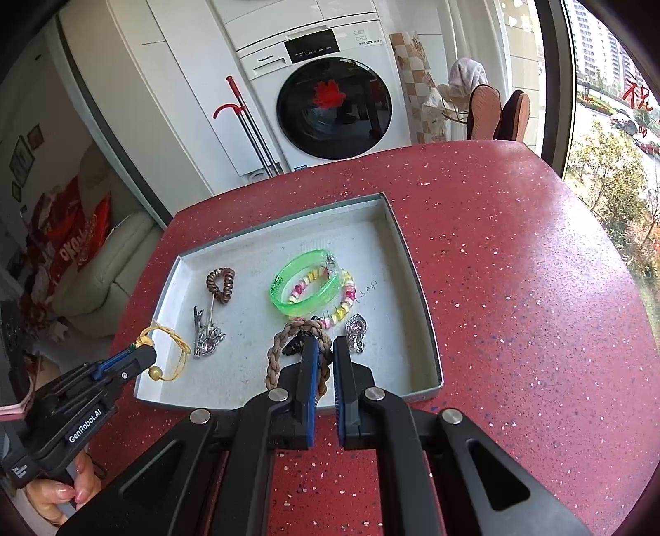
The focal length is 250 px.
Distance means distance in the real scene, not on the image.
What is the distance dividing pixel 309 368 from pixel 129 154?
1150 millimetres

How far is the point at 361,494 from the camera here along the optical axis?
0.132 m

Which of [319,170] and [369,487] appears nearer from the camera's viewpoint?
[369,487]

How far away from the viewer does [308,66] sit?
744 millimetres

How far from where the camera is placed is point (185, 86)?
0.747 meters

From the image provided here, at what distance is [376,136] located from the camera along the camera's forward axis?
1005 millimetres

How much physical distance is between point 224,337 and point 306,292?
0.100 m

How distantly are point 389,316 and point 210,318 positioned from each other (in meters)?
0.194

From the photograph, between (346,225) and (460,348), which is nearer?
(460,348)

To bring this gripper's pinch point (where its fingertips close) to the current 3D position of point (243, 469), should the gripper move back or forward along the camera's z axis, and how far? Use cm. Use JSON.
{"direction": "back", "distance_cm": 8.5}

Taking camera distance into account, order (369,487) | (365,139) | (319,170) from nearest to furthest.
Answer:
(369,487) < (319,170) < (365,139)

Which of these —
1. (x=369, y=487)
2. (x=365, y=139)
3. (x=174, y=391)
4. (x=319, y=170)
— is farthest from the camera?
(x=365, y=139)

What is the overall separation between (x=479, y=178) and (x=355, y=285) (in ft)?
0.807

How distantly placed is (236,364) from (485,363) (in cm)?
22.1

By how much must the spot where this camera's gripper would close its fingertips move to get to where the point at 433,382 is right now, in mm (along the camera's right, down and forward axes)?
(75, 32, 24)

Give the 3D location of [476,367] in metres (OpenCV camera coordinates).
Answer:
(0.119, 0.066, 0.163)

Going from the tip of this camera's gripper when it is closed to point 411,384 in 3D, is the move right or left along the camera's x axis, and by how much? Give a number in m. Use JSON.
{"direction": "right", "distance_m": 0.065}

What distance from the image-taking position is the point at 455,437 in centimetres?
5.2

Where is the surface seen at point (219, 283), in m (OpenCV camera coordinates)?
(-0.129, 0.002, 0.301)

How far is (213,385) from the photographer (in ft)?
0.718

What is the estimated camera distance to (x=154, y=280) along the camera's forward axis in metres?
0.383

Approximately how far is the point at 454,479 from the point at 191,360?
273mm

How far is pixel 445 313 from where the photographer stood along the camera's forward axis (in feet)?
0.653

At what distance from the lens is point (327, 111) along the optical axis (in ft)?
2.988

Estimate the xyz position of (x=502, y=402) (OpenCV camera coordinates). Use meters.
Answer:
(0.135, 0.090, 0.139)

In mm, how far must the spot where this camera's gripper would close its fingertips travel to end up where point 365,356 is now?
78

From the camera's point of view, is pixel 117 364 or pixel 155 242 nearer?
pixel 117 364
